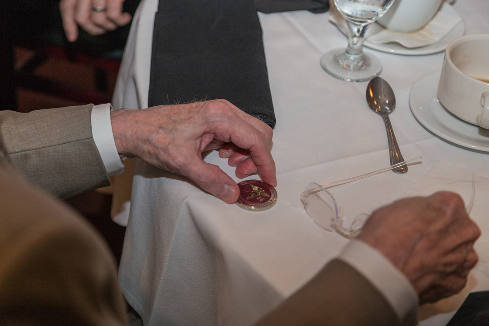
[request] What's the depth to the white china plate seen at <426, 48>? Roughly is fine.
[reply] 29 inches
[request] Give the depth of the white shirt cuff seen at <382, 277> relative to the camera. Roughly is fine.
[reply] 16 inches
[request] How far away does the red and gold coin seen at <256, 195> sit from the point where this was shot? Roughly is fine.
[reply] 20 inches
